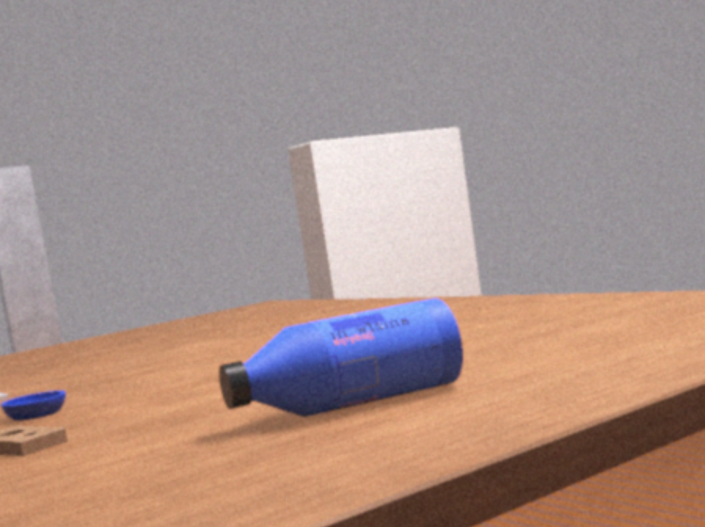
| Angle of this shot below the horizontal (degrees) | 3 |
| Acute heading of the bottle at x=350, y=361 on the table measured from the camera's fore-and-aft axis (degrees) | 68 |
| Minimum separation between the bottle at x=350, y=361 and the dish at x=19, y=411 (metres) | 0.231 |
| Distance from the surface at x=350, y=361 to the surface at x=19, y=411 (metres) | 0.327 |
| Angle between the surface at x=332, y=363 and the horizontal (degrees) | 79 |
